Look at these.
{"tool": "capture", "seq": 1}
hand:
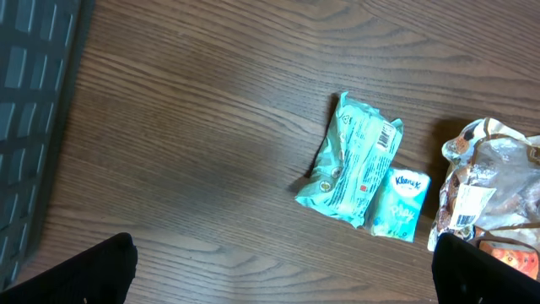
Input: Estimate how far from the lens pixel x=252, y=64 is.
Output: 11.0 in from the camera.
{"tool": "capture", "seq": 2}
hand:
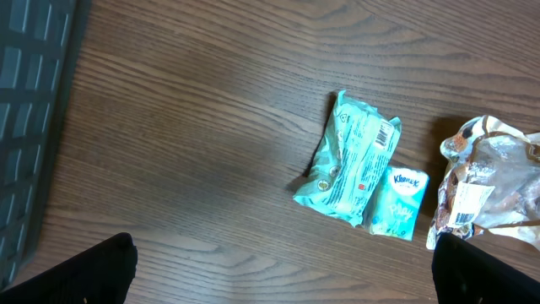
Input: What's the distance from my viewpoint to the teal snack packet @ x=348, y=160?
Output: Maybe 10.7 in.
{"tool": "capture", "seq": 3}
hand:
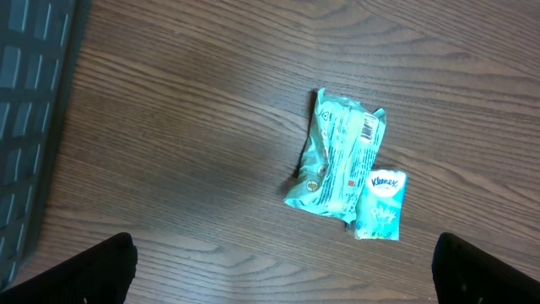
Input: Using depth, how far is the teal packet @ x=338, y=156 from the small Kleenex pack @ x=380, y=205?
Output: Around 2.6 in, point to point.
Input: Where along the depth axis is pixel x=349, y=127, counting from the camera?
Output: Close to 10.6 in.
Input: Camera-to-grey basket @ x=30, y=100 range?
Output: About 7.9 in from the camera.
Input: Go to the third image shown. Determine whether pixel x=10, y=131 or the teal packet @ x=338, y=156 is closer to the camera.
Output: Pixel x=10, y=131 is in front.
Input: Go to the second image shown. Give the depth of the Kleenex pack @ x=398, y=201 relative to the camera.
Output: I'd estimate 10.6 in.
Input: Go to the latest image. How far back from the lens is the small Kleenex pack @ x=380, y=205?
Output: The depth is 10.7 in.
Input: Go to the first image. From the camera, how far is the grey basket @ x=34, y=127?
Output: The depth is 8.2 in.
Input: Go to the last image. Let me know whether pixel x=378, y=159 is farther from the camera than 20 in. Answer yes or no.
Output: no
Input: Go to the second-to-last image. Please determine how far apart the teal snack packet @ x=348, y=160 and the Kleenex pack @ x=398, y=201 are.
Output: Straight line: 2.5 in.
